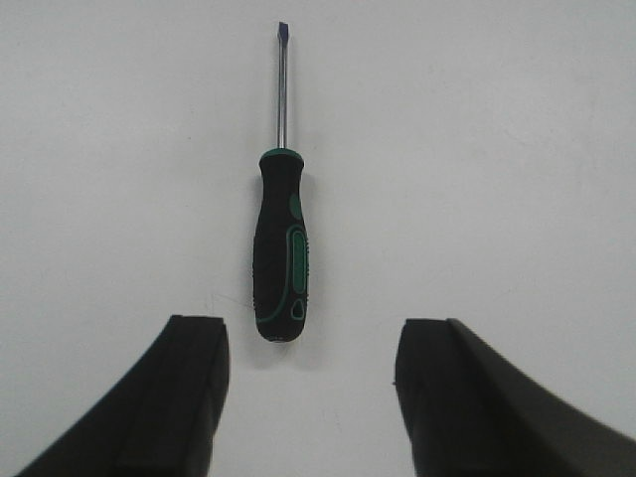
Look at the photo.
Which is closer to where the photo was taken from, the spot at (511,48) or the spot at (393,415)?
spot at (393,415)
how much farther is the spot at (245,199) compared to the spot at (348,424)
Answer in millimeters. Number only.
41
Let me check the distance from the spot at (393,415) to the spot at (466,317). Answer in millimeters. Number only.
67
